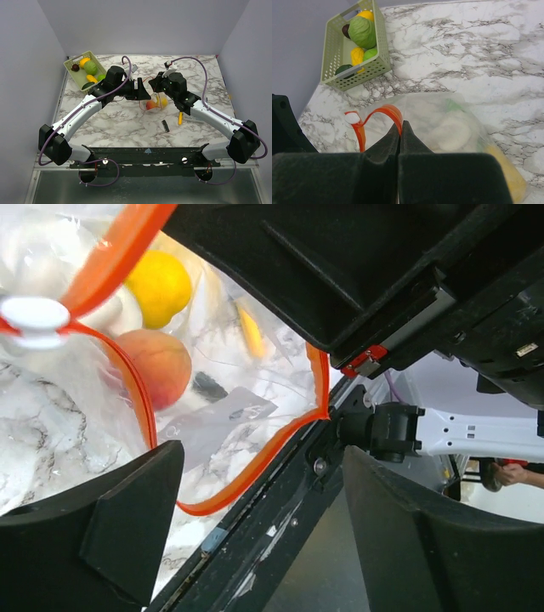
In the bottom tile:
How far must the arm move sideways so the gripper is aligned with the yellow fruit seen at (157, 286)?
It's 9.8 cm left.

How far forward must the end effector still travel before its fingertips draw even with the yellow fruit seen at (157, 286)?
Around 19.6 cm forward.

